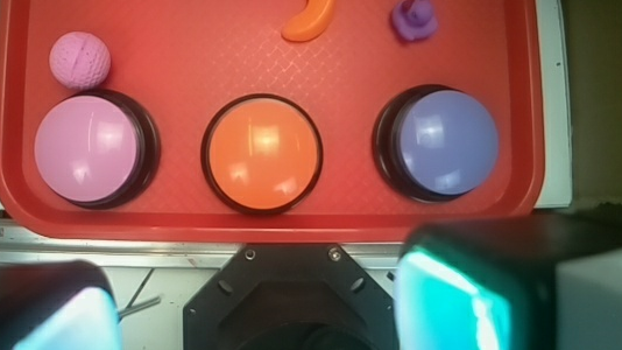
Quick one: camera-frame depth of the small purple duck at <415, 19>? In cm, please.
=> 27.2cm.
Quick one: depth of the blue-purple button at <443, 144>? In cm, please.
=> 25.6cm.
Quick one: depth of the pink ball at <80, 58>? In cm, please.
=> 24.9cm.
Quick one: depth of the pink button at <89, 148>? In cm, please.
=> 24.7cm.
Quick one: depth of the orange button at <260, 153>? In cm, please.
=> 25.0cm.
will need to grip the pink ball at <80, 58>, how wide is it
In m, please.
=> 0.039m, roughly.
